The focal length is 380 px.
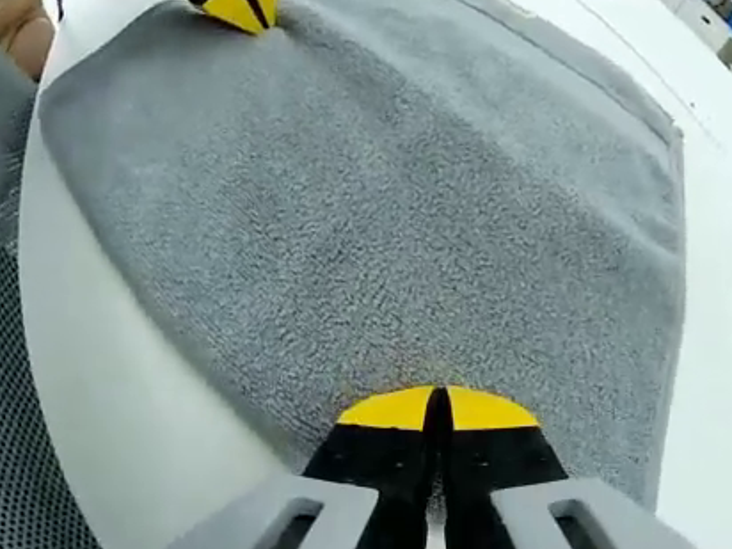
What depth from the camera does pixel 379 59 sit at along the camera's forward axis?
170mm

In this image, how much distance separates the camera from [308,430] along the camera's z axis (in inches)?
4.41

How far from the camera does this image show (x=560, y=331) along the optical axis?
0.442 feet

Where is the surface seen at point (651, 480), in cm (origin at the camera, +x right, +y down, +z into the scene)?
(12.1, 10.2, 11.5)

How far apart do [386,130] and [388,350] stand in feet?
0.308

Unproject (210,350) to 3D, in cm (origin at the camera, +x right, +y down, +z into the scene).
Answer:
(-5.1, 2.6, 11.4)

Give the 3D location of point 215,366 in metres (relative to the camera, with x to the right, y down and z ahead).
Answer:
(-0.050, 0.031, 0.114)

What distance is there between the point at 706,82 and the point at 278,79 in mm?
624

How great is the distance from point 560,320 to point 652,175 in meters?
0.149

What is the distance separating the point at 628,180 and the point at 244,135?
0.212 metres

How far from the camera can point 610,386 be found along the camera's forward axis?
0.128 metres

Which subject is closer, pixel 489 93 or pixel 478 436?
pixel 478 436

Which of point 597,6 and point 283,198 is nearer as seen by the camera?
point 283,198

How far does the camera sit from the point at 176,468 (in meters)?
0.102

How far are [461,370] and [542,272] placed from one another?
5.6 cm

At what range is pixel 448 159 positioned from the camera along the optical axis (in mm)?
157

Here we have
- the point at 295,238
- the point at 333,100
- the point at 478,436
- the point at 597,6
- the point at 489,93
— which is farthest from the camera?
the point at 597,6

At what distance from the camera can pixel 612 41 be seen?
0.285 metres

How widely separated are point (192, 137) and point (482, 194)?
0.129 metres

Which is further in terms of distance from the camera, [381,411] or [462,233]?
[462,233]

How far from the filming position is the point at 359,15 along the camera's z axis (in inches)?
7.01

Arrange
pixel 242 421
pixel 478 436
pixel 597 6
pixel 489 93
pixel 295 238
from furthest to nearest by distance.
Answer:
pixel 597 6, pixel 489 93, pixel 295 238, pixel 242 421, pixel 478 436

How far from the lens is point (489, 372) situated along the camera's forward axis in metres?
0.126
